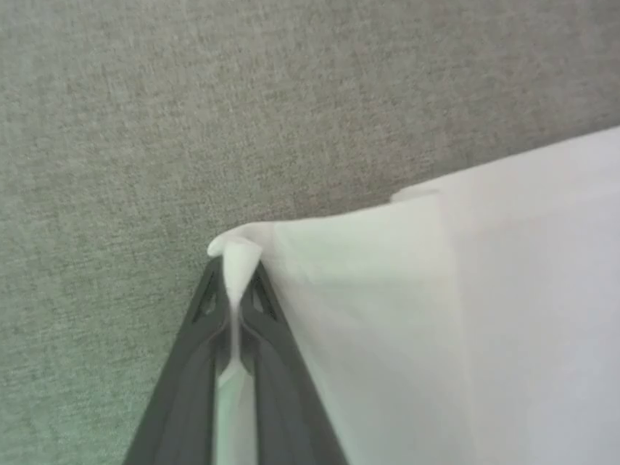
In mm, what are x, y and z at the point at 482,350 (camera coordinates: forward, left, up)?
(109, -47, -33)

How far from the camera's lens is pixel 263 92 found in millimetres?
101

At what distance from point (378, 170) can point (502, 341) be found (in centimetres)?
5.9

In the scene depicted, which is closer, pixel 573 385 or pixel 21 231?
pixel 21 231

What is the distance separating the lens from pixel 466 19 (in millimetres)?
113

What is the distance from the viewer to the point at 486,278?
0.358 ft

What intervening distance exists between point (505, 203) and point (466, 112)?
0.03m

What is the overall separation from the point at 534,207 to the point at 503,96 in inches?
1.33

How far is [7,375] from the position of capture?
3.41 inches

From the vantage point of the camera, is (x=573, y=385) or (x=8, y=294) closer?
(x=8, y=294)

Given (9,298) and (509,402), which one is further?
(509,402)

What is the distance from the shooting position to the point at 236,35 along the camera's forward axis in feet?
0.33

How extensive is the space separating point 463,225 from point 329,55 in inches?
2.44

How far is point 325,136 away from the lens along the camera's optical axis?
10.3 cm

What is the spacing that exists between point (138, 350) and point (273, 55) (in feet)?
0.30

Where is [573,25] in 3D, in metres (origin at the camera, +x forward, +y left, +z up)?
(0.119, -0.082, 0.065)

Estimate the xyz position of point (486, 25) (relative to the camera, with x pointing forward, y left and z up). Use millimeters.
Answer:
(114, -53, 63)

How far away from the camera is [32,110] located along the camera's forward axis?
0.294 feet

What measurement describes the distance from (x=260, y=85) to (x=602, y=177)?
0.10 metres

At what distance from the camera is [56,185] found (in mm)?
90

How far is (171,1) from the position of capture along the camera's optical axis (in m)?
0.10
